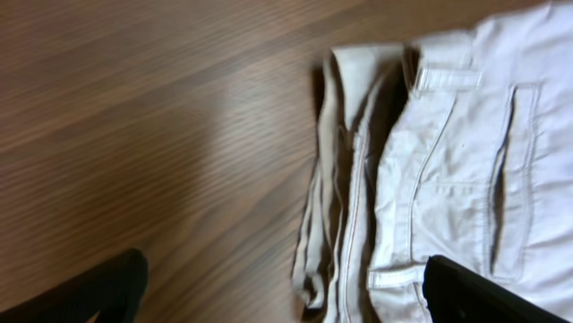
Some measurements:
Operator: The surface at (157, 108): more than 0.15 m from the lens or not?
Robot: yes
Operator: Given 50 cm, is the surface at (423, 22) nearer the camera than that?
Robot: yes
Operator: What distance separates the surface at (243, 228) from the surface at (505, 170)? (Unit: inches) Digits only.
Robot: 7.7
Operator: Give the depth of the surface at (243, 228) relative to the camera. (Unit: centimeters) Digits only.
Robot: 22.0
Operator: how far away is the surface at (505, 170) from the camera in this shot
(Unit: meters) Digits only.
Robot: 0.205
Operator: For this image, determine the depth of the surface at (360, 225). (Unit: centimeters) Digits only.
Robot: 20.6
